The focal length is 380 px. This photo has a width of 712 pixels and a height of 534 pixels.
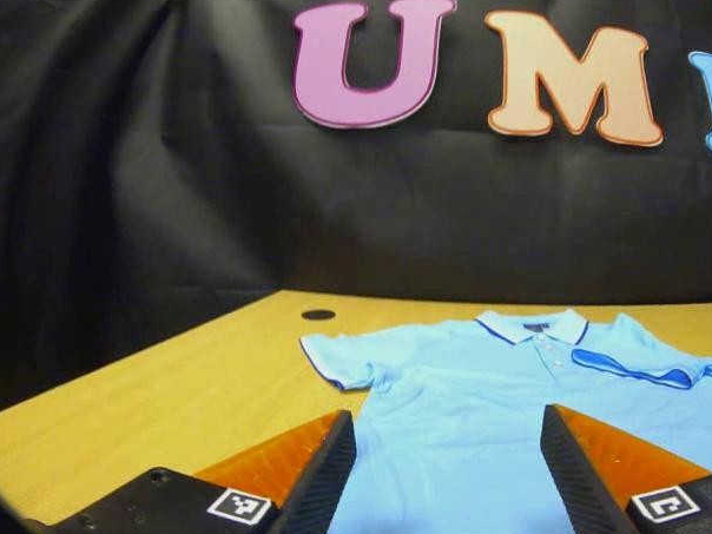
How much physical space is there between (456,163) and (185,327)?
657 mm

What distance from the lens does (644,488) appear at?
0.059 m

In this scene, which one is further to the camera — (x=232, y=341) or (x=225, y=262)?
(x=225, y=262)

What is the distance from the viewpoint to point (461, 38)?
0.539 meters

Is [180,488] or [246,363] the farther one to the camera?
[246,363]

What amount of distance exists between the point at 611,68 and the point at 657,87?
10.4cm

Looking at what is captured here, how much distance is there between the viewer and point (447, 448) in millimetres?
217

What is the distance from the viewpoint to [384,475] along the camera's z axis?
0.194m

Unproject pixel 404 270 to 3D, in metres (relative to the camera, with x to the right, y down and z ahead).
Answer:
(0.086, 0.007, 0.662)

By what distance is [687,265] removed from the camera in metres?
0.508

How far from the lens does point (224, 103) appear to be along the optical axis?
66.4 centimetres

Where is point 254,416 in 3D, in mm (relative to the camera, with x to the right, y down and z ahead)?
(-87, 131, 270)

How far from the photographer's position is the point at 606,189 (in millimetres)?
528

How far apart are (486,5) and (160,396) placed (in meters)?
0.820

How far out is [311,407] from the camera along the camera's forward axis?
0.941ft

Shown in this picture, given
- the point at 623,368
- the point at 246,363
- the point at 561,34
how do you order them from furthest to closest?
1. the point at 561,34
2. the point at 246,363
3. the point at 623,368

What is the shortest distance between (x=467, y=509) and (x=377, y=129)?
0.621 metres

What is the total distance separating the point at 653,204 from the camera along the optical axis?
1.663 ft

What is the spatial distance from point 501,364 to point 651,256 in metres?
0.438

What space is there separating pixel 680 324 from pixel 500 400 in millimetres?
360

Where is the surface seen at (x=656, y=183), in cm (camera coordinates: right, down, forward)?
(52.3, -17.2, 49.8)

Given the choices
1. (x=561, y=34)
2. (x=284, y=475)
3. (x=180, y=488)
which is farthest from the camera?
(x=561, y=34)
